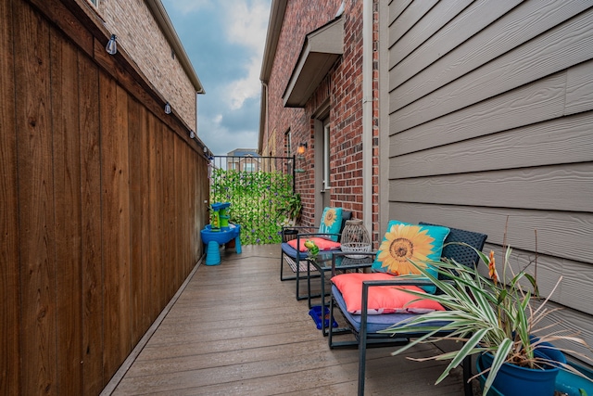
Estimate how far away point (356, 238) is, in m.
2.166
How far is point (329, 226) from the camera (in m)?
2.831
